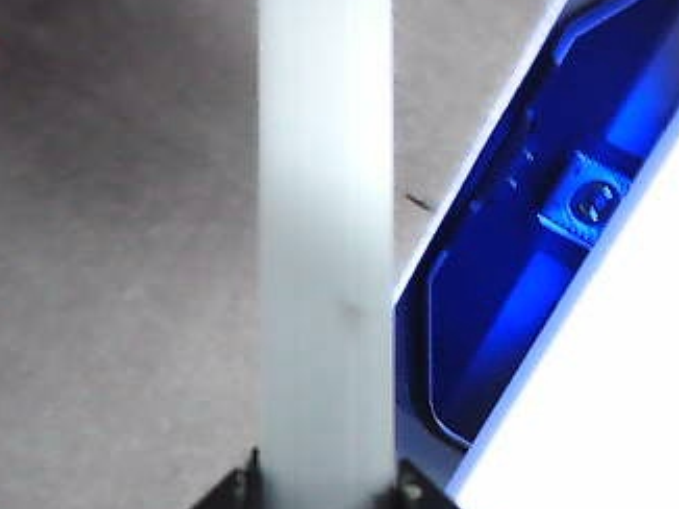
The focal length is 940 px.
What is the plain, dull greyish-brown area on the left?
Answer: A flat background surface
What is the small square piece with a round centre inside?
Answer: It is inside the deep blue recess on the right.
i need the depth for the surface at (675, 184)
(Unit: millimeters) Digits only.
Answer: 288
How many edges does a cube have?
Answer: Twelve
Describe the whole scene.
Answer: A pale, blurry bar runs down the middle of the view, in front of a plain greyish surface. To the right is a slanted object with a blue hollow and pale edges, beside a very bright white area. Dark parts show at the bottom on either side of the bar.
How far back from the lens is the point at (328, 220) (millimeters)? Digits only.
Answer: 114
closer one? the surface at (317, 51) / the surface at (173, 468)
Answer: surface at (317, 51)
